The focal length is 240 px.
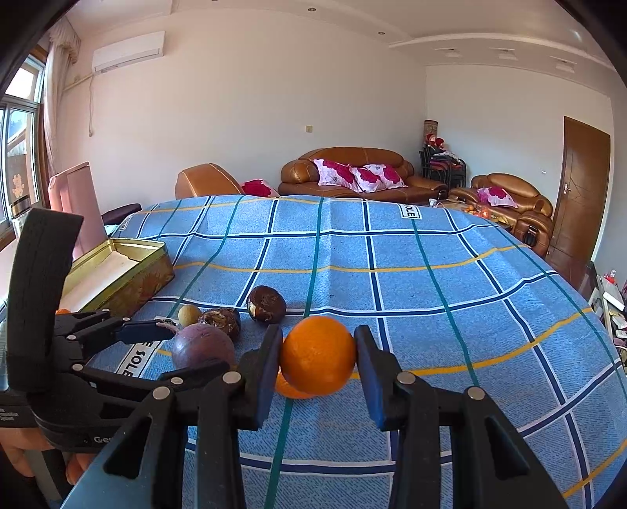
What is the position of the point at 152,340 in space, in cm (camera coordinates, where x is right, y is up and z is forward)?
(-13.9, -6.0, 16.4)

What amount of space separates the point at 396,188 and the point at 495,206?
4.315 ft

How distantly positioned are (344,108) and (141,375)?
11.194 ft

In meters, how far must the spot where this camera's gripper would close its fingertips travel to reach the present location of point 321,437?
0.07

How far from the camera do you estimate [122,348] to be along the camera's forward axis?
184mm

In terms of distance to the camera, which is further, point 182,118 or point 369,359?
point 182,118

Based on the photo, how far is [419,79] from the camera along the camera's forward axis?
9.818ft

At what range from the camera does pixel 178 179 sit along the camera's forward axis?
1.45 meters

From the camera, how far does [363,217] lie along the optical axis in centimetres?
38.0

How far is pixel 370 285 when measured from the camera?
284 mm

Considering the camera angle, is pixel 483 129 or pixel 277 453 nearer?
pixel 277 453

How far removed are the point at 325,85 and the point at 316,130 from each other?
66.5cm

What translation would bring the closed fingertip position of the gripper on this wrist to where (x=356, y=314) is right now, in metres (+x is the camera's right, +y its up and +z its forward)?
(0.040, -0.010, 0.115)

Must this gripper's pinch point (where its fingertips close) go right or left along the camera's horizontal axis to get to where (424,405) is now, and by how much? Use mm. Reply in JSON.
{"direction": "right", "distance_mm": 32}

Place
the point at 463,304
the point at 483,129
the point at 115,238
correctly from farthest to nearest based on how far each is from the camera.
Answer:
the point at 483,129, the point at 115,238, the point at 463,304

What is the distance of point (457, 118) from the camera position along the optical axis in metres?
2.97

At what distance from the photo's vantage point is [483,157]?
2.87 metres

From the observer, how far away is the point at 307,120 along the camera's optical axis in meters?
2.53

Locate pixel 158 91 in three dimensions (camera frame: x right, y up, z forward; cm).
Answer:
(-157.2, 177.9, 150.3)

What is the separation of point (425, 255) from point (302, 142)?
279.2 cm

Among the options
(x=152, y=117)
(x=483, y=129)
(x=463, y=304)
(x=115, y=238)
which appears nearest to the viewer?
(x=463, y=304)

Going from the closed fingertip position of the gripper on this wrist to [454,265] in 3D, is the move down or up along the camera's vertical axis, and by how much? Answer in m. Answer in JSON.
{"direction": "up", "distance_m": 0.042}

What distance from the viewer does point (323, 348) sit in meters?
0.10

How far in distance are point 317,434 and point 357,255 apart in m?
0.24

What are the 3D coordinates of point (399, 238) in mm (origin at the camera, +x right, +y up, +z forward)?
(126, 47, 347)

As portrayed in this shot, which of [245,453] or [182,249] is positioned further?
[182,249]

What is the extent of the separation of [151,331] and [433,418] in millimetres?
203
